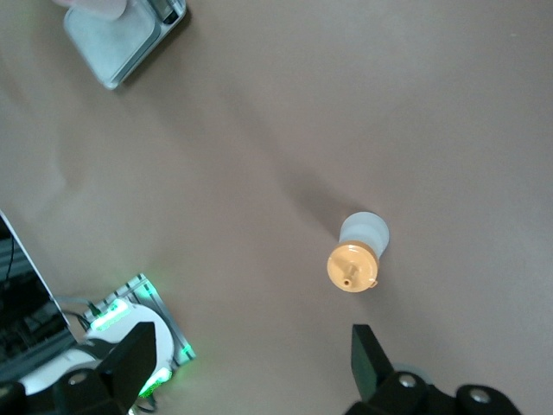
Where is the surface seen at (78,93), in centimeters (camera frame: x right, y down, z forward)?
(-38.3, -22.0, 63.3)

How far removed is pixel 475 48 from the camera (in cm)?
41.7

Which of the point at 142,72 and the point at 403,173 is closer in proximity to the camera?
the point at 403,173

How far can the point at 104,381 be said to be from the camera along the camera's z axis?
0.368ft

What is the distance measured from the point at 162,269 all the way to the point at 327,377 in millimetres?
356

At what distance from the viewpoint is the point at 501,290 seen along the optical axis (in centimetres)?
45.3

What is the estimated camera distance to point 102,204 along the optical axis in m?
0.660

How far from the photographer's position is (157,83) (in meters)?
0.574

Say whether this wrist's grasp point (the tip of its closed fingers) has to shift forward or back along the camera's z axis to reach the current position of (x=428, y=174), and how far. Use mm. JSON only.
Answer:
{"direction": "forward", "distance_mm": 295}

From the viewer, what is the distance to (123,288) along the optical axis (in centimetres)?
67.9

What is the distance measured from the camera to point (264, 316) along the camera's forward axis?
58.2cm

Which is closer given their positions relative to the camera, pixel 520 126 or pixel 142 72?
pixel 520 126

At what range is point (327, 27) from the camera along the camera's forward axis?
1.541ft

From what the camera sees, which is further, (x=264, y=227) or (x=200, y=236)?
(x=200, y=236)

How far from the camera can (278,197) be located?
0.536 m

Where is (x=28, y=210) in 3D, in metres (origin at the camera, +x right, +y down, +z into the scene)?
(-0.552, 0.004, 0.732)

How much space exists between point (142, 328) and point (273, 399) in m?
0.553

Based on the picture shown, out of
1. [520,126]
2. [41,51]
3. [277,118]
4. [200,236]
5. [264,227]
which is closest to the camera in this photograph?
[520,126]

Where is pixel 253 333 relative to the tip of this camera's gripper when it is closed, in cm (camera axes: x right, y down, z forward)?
(-3.4, 16.2, 43.1)

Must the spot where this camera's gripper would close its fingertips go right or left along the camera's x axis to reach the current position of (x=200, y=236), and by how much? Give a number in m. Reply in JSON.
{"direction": "left", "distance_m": 0.128}

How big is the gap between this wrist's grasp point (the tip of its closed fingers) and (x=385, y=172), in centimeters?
37.1

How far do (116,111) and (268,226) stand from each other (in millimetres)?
354

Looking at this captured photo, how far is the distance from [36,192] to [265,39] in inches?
23.16

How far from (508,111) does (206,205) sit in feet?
1.511

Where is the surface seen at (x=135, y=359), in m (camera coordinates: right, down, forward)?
(-0.056, 0.058, 0.129)

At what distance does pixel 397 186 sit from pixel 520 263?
18.8 centimetres

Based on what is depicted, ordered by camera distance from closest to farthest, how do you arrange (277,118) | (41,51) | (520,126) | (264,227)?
1. (520,126)
2. (277,118)
3. (264,227)
4. (41,51)
